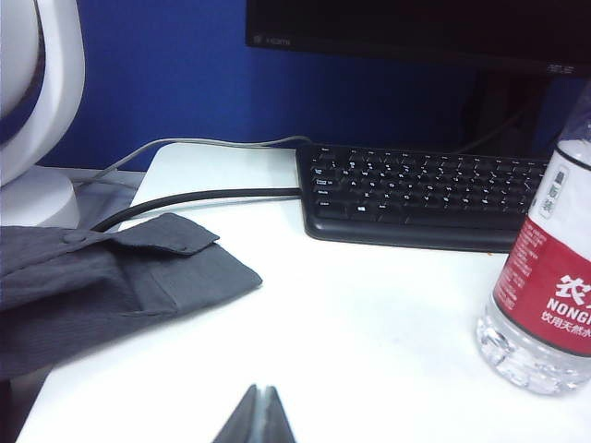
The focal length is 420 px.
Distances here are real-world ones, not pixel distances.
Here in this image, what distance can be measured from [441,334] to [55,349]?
0.709ft

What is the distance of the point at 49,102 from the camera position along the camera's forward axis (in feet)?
1.064

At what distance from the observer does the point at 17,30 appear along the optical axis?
0.285 metres

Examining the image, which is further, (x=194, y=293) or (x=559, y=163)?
(x=194, y=293)

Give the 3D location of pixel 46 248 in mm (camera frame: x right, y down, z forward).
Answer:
(-137, 14, 224)

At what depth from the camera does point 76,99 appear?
0.351 m

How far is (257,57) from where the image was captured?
1.620 feet

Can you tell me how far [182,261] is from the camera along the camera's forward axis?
0.285 meters

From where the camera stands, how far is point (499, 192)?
411 mm

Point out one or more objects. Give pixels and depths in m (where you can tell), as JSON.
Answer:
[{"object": "folded grey cloth", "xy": [102, 277], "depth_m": 0.215}, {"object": "white rounded stand", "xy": [42, 111], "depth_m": 0.324}, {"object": "black cable", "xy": [212, 196]}]

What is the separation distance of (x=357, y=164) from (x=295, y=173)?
80 millimetres

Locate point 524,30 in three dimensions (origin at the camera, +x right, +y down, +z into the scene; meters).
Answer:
(0.205, -0.177, 0.389)

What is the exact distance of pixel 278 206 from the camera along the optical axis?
39.5 centimetres

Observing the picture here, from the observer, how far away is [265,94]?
0.520 metres

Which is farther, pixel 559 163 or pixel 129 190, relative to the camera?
pixel 129 190

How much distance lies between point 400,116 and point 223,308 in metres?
0.390

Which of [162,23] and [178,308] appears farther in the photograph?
[162,23]

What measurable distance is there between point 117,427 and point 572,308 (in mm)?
218
